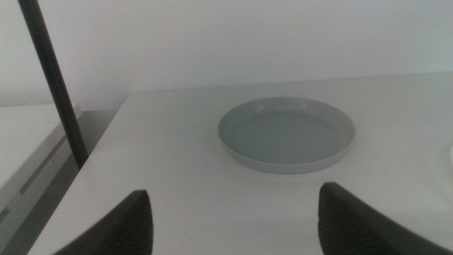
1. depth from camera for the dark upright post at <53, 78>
Around 393 mm.
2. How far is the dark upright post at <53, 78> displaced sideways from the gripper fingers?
215 mm left.
